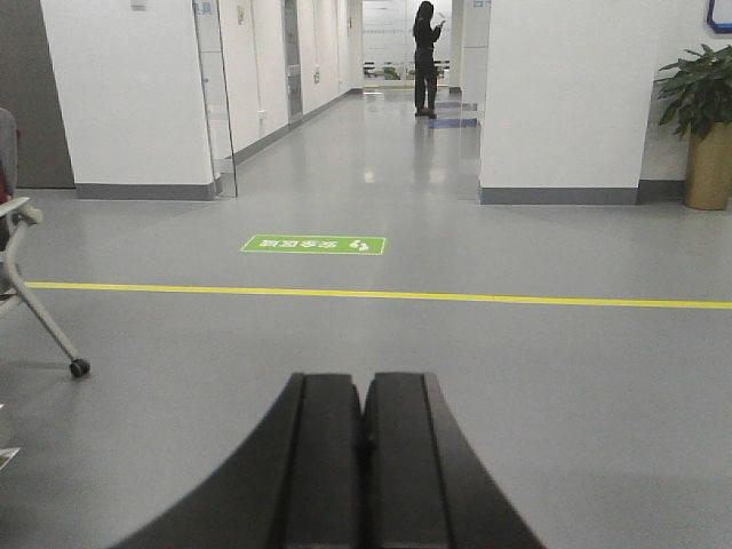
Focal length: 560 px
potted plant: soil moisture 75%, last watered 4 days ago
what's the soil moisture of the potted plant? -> the potted plant's soil moisture is 75%.
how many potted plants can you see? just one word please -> one
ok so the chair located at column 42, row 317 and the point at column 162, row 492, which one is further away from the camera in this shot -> chair located at column 42, row 317
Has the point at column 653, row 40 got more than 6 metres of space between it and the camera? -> No
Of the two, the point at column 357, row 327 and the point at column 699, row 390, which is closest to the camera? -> point at column 699, row 390
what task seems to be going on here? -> no handling task is obvious, as the gripper is empty and just facing an open floor.
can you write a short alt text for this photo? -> a dark gripper points across a grey floor with a yellow line towards a white-walled corridor where someone stands in the distance.
